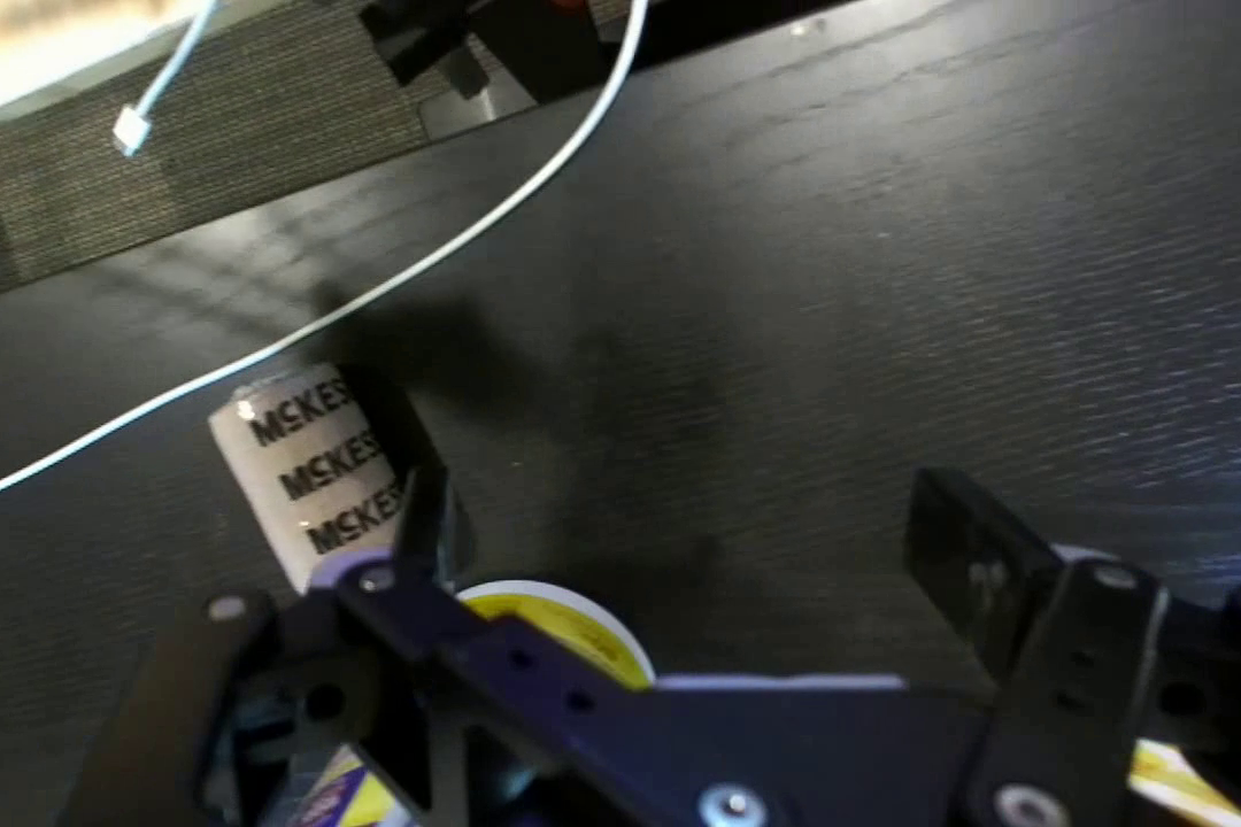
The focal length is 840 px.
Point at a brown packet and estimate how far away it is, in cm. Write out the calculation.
Pixel: (306, 465)
Opposite edges: (248, 503), (376, 436)
Size in the image = sqrt((376 - 248)**2 + (503 - 436)**2) = 144 px
Real size ~ 5.1 cm
Distance = focal length * real size / size in the image = 840 * 5.1 / 144 = 29.8 cm
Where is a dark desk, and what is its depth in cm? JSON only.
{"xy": [765, 288], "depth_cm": 30.5}
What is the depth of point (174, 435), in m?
0.355
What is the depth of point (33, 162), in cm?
114.9
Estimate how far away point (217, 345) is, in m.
0.344
